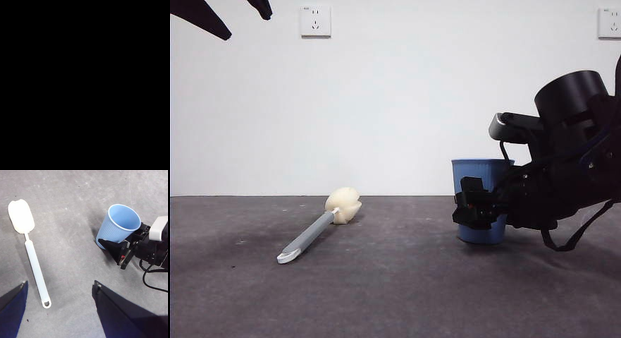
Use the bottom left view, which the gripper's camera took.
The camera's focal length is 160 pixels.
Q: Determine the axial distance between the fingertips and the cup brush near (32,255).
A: 23.9 centimeters
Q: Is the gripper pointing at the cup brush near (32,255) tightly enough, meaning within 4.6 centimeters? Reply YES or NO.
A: NO
